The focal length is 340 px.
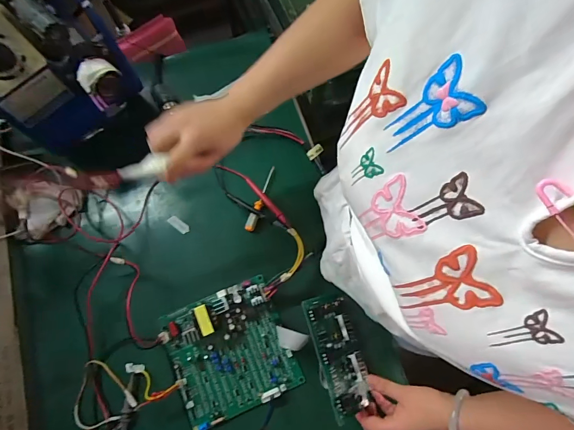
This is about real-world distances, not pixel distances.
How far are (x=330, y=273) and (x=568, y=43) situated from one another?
0.41m

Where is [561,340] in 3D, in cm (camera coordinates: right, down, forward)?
(15.2, 6.9, 18.8)

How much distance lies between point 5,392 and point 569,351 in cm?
63.9

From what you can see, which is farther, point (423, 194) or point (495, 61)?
point (423, 194)

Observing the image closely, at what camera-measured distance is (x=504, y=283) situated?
20.5cm

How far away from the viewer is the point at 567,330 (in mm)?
186

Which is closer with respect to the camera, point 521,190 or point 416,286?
point 521,190

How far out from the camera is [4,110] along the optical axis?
1.493ft

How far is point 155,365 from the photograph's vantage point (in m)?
0.53

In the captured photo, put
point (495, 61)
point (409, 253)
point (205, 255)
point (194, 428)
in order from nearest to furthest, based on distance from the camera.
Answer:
point (495, 61), point (409, 253), point (194, 428), point (205, 255)

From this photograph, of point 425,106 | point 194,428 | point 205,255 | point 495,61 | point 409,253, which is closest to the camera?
point 495,61

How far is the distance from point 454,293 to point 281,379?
375 mm

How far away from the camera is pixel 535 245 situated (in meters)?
0.19

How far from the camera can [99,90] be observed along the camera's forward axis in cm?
48.0

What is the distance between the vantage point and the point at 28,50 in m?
0.45

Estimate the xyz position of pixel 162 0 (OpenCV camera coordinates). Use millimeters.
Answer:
(-492, -852, 1346)

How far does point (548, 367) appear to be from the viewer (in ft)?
0.64

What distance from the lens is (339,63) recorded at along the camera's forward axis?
0.42 m

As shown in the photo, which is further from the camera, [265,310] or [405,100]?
[265,310]

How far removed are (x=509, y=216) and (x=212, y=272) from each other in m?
0.47

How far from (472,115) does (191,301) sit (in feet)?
1.63

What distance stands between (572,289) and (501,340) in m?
0.05

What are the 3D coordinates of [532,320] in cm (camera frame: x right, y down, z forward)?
(14.3, 6.2, 19.8)
